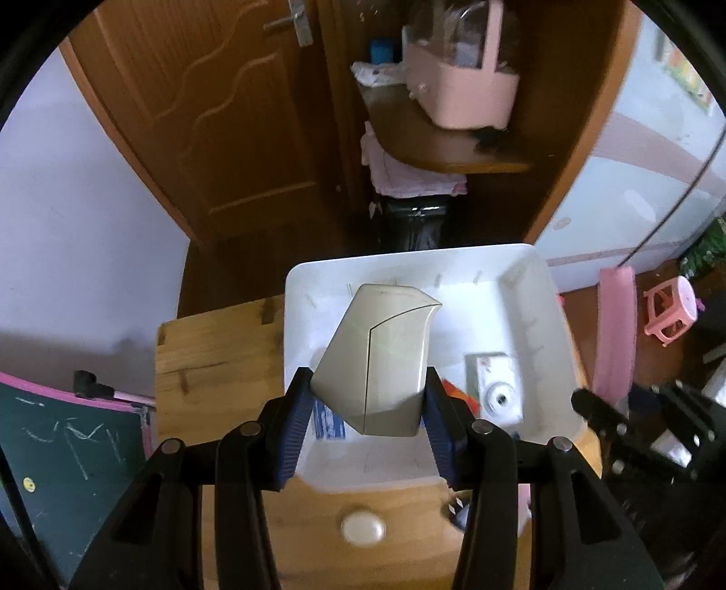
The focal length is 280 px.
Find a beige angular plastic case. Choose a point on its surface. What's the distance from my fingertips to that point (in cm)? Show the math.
Where the fingertips would meet: at (363, 376), depth ≈ 13.1 cm
Beige angular plastic case: at (379, 358), depth ≈ 10.6 cm
Ahead = object depth − fingertip depth = 10.6 − 13.1 = -2.5 cm
Right of the fingertips ≈ 0.6 cm
Down from the fingertips ≈ -1.4 cm
Distance = √(ahead² + right² + down²) = √((-2.5)² + 0.6² + (-1.4)²) = 2.9 cm
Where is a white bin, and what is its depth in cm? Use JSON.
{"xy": [522, 281], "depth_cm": 33.0}
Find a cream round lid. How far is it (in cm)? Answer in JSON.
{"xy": [363, 529], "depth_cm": 24.3}
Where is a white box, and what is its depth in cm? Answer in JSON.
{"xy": [497, 390], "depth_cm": 28.6}
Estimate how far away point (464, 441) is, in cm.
7.3
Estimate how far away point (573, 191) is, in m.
0.419
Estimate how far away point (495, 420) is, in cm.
27.5
